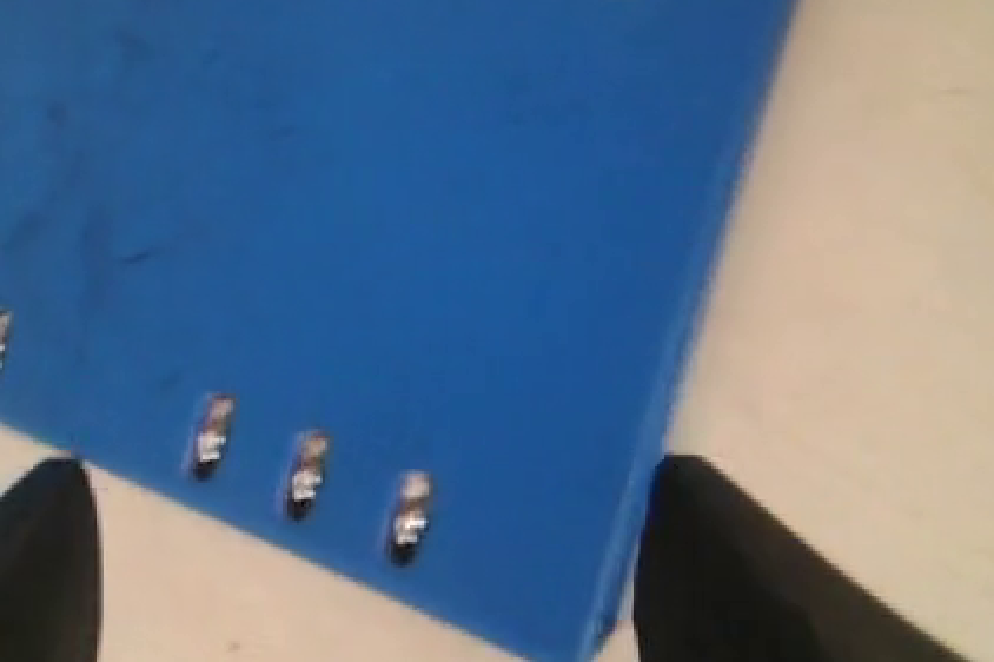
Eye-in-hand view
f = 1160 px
Does the binder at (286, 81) lie on the left-hand or right-hand side of the gripper?
left
What's the along-axis gap between the gripper tips and the binder in inches? Number only.
3.2
